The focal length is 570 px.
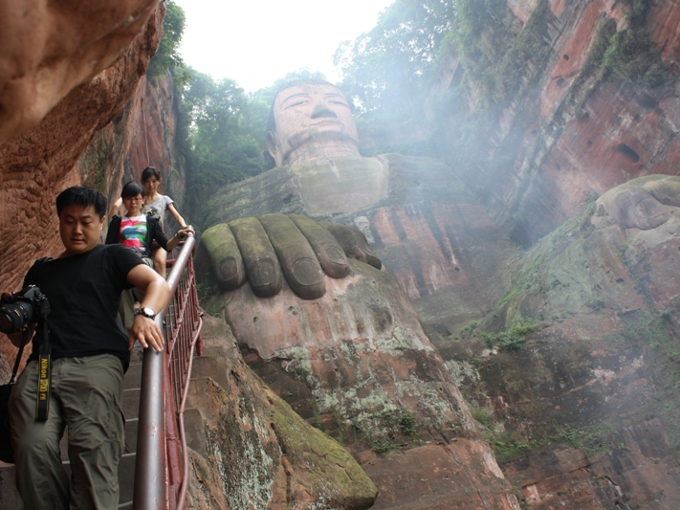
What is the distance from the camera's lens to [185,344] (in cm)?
368

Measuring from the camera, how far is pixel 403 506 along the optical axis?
6210mm

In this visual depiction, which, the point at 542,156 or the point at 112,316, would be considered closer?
the point at 112,316

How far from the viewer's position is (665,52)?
12.6 m

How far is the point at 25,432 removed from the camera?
1.99 metres

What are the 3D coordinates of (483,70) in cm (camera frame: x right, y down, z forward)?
(489, -630, 1937)

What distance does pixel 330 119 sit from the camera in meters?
21.6

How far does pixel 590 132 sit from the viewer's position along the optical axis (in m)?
14.9

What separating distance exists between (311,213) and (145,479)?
49.7 ft

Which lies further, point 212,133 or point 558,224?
point 212,133

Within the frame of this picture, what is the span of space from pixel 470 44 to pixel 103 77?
18.0 m

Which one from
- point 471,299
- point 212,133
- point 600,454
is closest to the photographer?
point 600,454

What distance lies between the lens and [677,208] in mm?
9962

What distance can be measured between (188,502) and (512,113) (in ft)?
57.4

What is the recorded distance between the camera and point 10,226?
136 inches

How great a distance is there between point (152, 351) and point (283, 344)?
5844 mm

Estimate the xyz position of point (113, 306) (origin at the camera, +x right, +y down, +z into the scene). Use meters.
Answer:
(-0.96, 0.22, 2.37)

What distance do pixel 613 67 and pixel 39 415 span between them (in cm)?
1487

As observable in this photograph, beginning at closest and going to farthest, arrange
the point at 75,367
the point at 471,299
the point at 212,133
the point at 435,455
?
the point at 75,367 → the point at 435,455 → the point at 471,299 → the point at 212,133

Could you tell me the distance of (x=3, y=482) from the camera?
9.12 feet

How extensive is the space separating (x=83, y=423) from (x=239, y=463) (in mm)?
1778

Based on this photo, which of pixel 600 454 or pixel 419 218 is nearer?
pixel 600 454

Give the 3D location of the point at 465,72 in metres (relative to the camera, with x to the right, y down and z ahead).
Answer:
(4.55, -6.64, 20.63)
